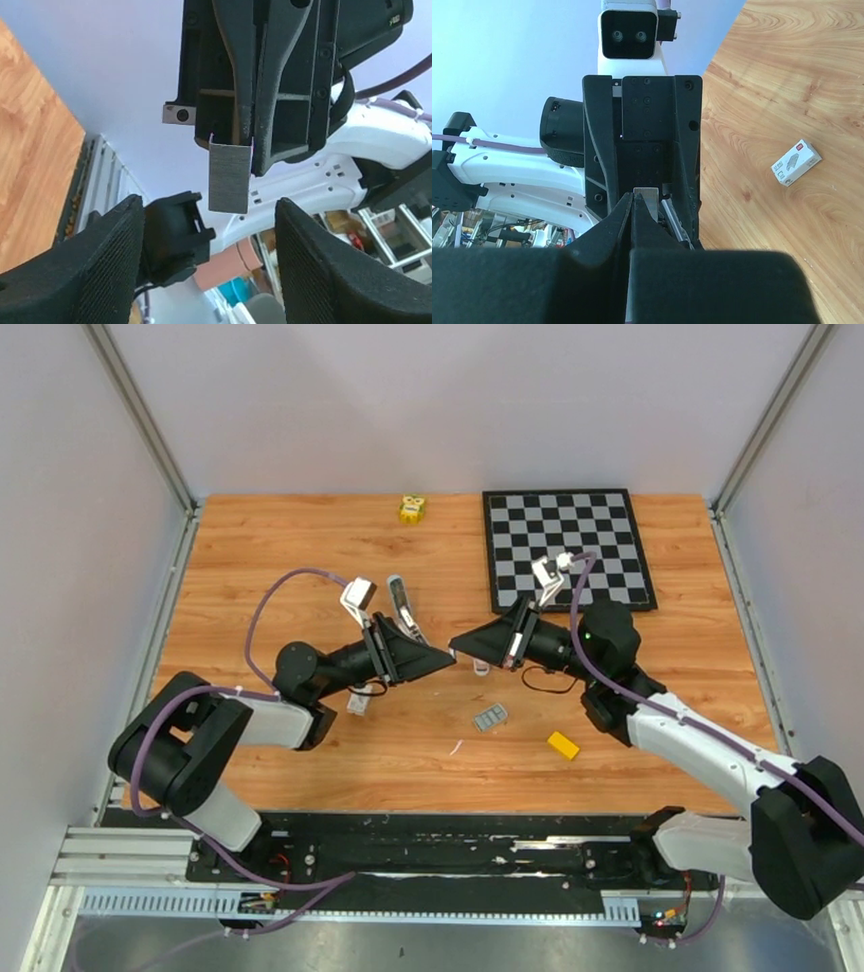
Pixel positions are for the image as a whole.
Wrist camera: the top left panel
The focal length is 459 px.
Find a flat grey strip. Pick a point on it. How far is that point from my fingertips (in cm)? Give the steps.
Where the fingertips would meet: at (207, 202), depth ~ 14.9 cm
Flat grey strip: at (229, 182), depth ~ 14.3 cm
Ahead = object depth - fingertip depth = 14.3 - 14.9 = -0.6 cm
Right of the fingertips ~ 0.7 cm
Down from the fingertips ~ -0.7 cm
Total distance = sqrt(ahead**2 + right**2 + down**2) = sqrt((-0.6)**2 + 0.7**2 + (-0.7)**2) = 1.2 cm
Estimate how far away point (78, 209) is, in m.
0.598
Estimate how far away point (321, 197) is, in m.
0.517
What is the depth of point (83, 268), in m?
0.084
